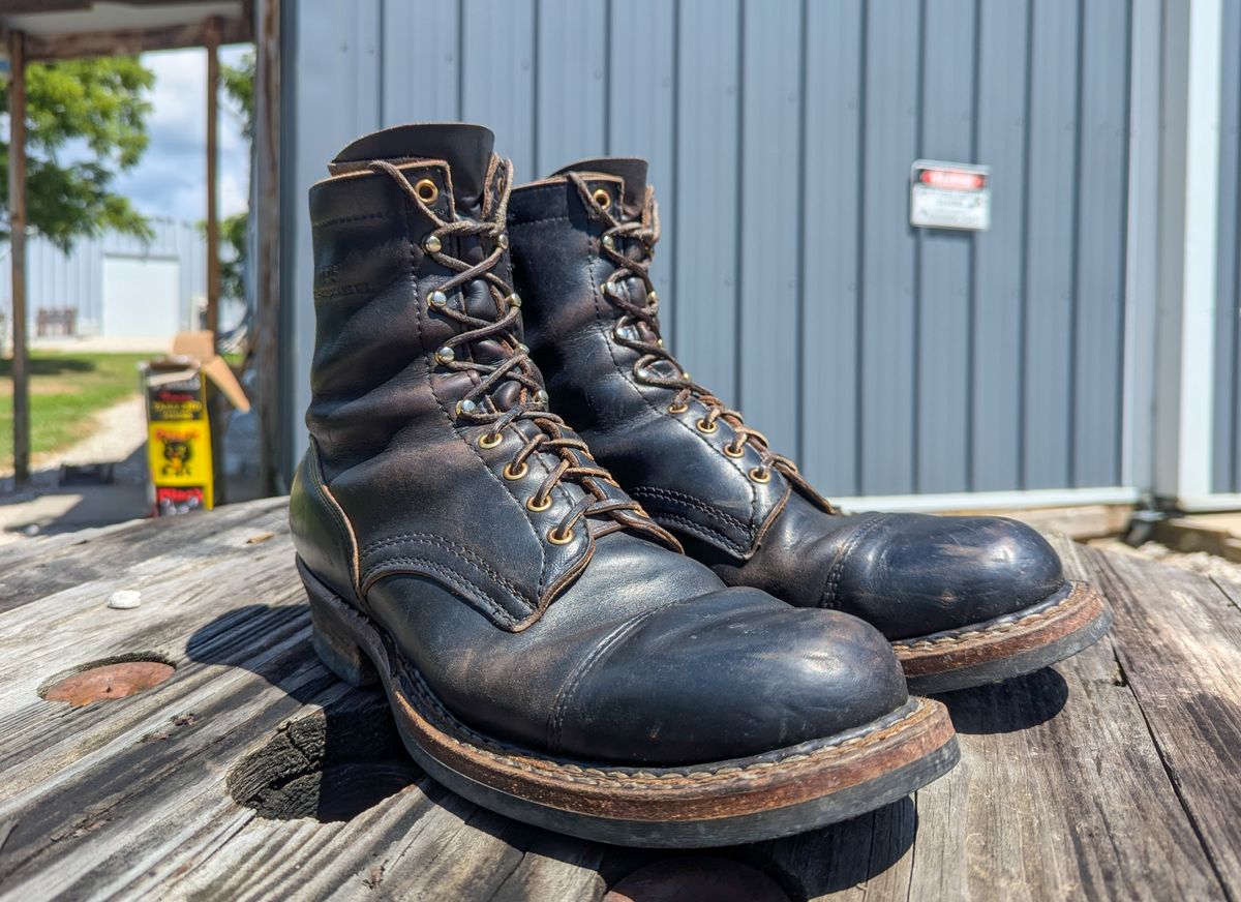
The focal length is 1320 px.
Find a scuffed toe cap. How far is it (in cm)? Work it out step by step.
Pixel: (725, 683)
Endpoints: (556, 708), (896, 660)
Span in the image = √((896 − 556)² + (708 − 660)²) = 343 px
Physical span ≈ 11.3 cm
Depth = focal length × physical span / span in the image = 1320 × 11.3 / 343 = 43.5 cm
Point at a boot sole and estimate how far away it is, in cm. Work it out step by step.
Pixel: (631, 788)
Endpoints: (318, 654), (943, 773)
Span in the image = √((943 − 318)² + (773 − 654)²) = 636 px
Physical span ≈ 20.6 cm
Depth = focal length × physical span / span in the image = 1320 × 20.6 / 636 = 42.8 cm
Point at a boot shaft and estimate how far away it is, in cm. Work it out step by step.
Pixel: (439, 390)
Endpoints: (379, 132), (497, 624)
Span in the image = √((497 − 379)² + (624 − 132)²) = 506 px
Physical span ≈ 20.5 cm
Depth = focal length × physical span / span in the image = 1320 × 20.5 / 506 = 53.5 cm
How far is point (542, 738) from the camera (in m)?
0.45
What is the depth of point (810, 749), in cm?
42.1
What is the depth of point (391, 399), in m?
0.54
